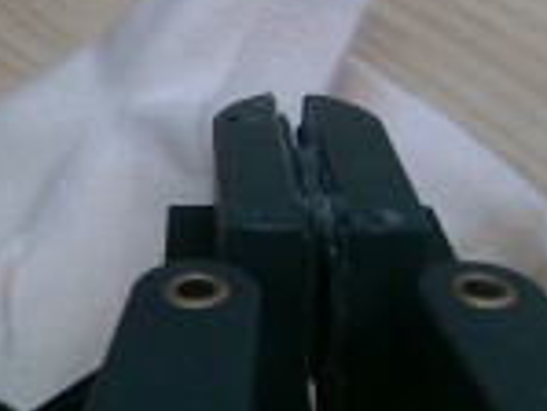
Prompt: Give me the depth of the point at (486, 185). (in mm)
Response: 129

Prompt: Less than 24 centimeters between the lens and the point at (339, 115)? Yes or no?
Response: yes

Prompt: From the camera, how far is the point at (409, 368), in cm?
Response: 7.8

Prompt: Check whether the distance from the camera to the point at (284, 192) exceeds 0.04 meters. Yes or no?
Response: yes

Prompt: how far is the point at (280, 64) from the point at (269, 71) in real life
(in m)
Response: 0.002

